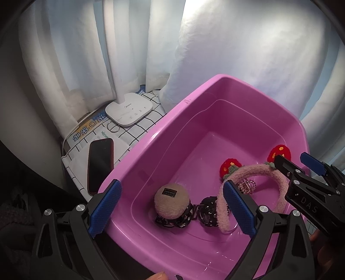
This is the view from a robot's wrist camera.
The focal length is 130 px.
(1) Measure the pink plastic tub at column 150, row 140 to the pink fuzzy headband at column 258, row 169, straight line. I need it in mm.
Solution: 232 millimetres
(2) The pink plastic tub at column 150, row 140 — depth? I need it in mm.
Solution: 144 millimetres
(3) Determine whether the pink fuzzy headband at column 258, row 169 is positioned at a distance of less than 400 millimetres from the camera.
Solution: yes
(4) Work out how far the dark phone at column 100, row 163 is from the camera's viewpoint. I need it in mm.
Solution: 317 millimetres
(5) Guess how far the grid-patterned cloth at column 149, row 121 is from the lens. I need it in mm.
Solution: 405 millimetres
